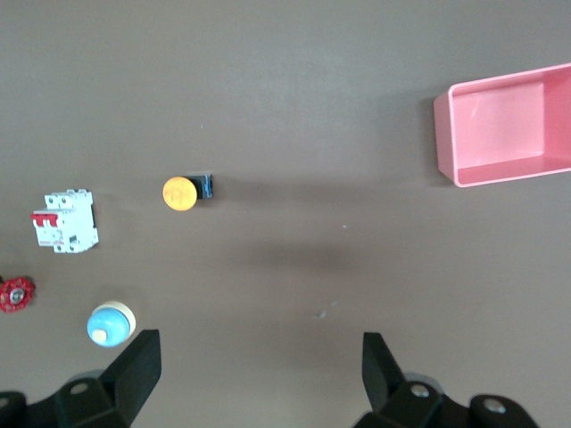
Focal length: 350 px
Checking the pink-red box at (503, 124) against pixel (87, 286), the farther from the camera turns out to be pixel (87, 286).
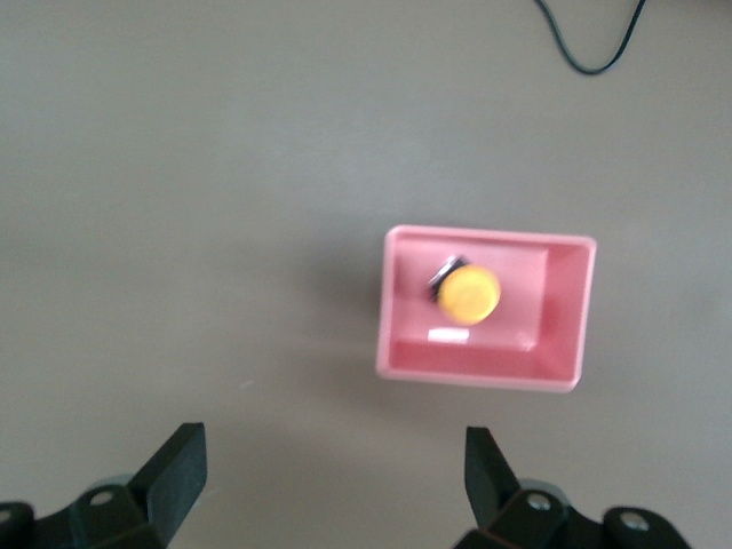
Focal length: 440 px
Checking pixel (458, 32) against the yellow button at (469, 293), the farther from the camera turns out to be pixel (458, 32).
